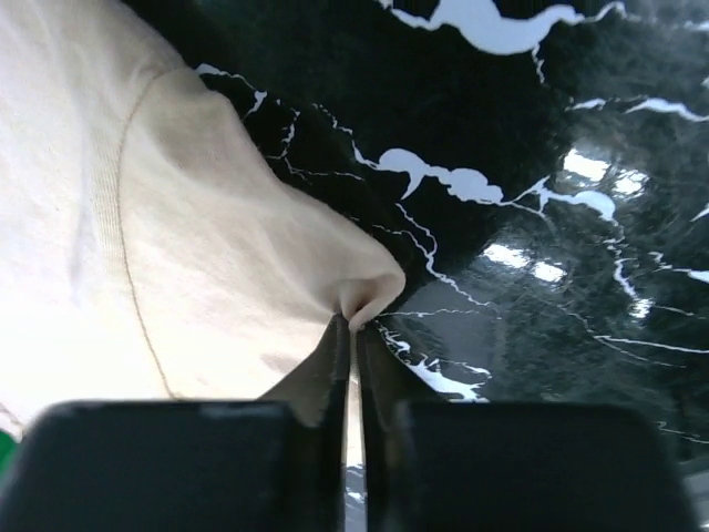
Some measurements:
[request] I'm checking: the t-shirt at pixel (166, 244) further than 7 centimetres from the camera?
a) Yes
b) No
[reply] a
[request] Determine the distance from the t-shirt at pixel (166, 244) to the surface at (435, 304).
a) 14.1 centimetres
b) 3.5 centimetres
c) 8.8 centimetres
d) 5.5 centimetres
[reply] c
[request] distance from camera to the surface at (247, 221)?
a) 7.4 centimetres
b) 4.6 centimetres
c) 11.9 centimetres
[reply] c
[request] How far from the surface at (615, 114) is the surface at (690, 277)?
a) 4.7 centimetres
b) 8.0 centimetres
[reply] a
[request] Say how much deeper the surface at (293, 310) sits than the surface at (690, 277).
a) 4.5 centimetres
b) 6.6 centimetres
c) 2.1 centimetres
d) 3.1 centimetres
[reply] a
